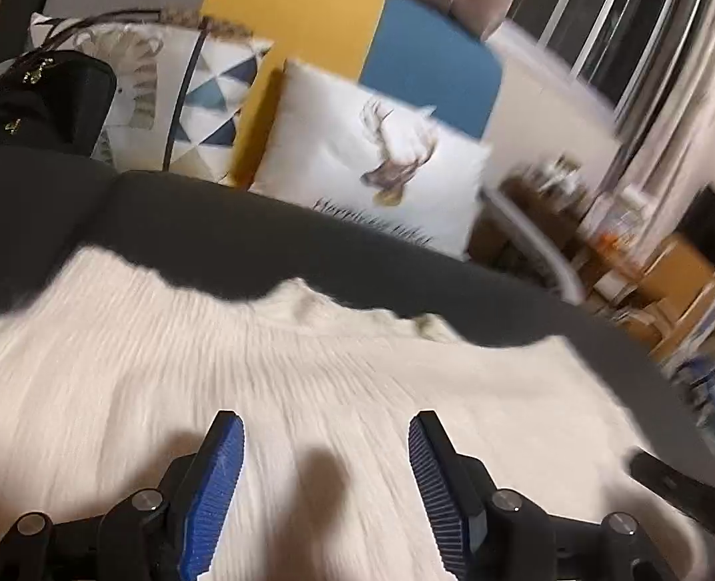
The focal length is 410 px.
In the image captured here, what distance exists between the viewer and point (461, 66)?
91.7 centimetres

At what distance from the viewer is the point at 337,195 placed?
80.2 cm

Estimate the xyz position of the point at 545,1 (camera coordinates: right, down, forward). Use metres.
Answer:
(0.708, -1.058, 1.104)

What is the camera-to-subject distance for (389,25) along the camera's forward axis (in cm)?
81.3

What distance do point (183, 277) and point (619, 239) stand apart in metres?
1.533

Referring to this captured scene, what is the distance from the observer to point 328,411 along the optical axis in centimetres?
19.2

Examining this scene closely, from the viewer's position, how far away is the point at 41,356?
143 mm

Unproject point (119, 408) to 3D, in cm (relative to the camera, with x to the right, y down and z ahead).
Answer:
(-9.8, 4.8, 14.3)

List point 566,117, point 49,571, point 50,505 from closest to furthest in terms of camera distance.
point 49,571, point 50,505, point 566,117

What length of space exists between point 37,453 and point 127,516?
8.8cm

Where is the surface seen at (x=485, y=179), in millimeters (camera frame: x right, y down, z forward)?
(472, -407, 1414)

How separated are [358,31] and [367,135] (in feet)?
0.909

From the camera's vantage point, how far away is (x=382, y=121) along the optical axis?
0.794m

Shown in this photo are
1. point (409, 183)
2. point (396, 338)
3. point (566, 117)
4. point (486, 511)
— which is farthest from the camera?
point (566, 117)

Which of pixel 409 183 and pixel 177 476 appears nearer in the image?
pixel 177 476

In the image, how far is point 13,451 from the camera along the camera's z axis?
104mm

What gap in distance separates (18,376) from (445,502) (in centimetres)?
17.3

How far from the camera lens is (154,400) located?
0.154m

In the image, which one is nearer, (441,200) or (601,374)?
(601,374)

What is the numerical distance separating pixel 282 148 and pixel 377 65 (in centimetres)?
31.9

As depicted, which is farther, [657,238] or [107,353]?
[657,238]

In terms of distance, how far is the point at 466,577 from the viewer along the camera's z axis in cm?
6.4

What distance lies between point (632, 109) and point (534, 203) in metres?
0.790
